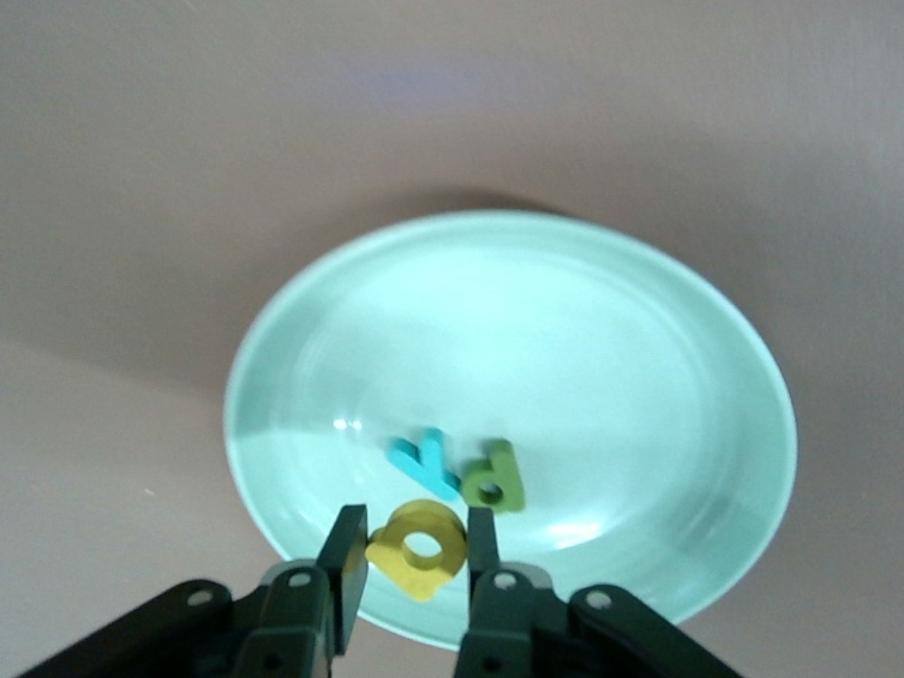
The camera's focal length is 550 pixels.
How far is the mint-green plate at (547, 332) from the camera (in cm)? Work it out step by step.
True span ≈ 18.4 cm
Opposite edges: (238, 356), (795, 448)
Span in pixels = √((795 - 238)² + (448 - 356)²) = 565 px
Distance = focal length × true span / span in pixels = 550 × 18.4 / 565 = 17.9 cm
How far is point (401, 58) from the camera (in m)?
0.159
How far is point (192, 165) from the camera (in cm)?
18.1
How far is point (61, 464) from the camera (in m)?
0.255
